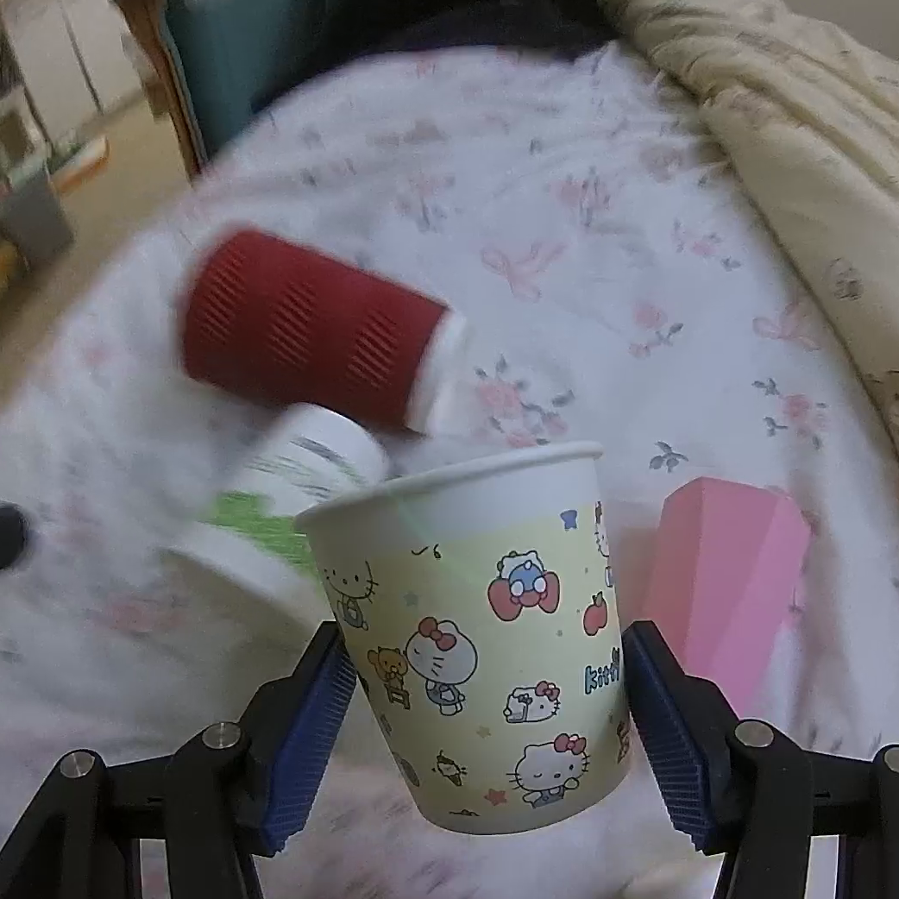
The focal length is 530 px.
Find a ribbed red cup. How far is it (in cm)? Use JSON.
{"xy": [281, 325], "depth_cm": 20.3}
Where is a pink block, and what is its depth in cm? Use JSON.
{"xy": [732, 543], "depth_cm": 18.4}
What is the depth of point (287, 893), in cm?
12.4
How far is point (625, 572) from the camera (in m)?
0.23
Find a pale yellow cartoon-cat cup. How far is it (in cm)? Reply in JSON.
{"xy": [468, 582], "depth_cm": 8.7}
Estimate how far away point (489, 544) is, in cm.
8.6
